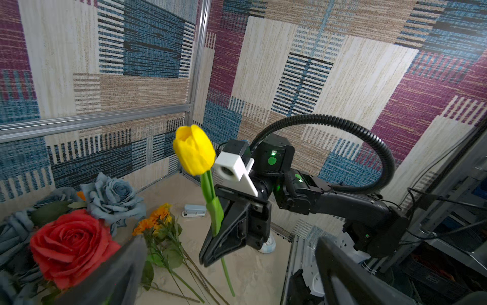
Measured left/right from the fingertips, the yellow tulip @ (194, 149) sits 1.4 inches left.
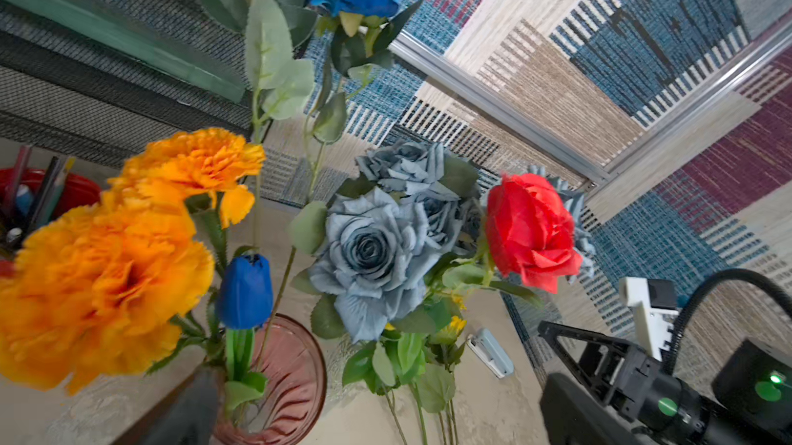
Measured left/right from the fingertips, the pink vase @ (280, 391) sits 3.8 inches left.
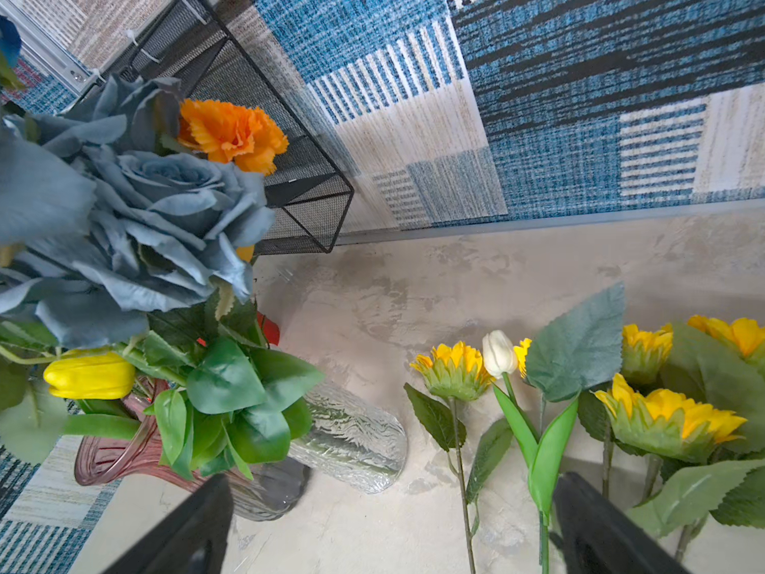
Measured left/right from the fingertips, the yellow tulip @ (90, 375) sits 7.5 inches left.
